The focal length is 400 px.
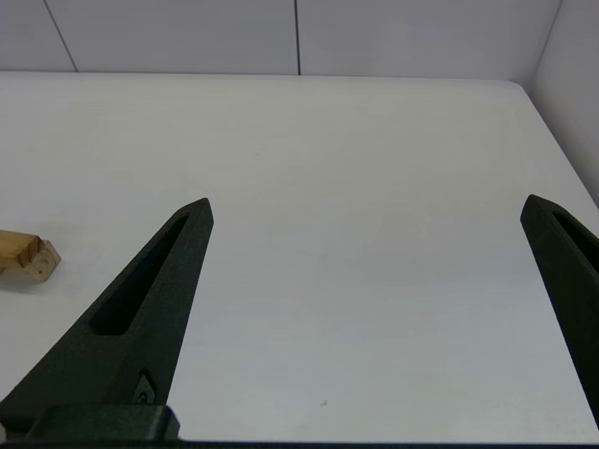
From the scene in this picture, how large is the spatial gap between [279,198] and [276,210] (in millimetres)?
21

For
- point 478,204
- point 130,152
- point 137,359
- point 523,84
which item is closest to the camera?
point 137,359

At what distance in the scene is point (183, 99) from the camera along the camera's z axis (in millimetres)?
688

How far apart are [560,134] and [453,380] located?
1.503ft

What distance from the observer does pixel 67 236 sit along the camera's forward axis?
455 millimetres

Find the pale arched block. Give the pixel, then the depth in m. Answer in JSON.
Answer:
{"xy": [43, 265], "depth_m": 0.403}

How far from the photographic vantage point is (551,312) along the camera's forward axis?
0.345 meters

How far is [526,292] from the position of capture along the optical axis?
36.3 cm

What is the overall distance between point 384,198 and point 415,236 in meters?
0.069

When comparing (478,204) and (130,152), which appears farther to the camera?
(130,152)

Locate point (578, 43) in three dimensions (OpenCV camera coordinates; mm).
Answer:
(389, -253, 533)

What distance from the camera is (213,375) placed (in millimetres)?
325

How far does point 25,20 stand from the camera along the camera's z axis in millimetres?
699

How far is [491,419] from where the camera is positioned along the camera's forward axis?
0.929 feet

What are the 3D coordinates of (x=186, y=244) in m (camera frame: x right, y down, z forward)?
(-0.029, 0.005, 0.106)

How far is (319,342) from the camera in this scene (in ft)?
1.115
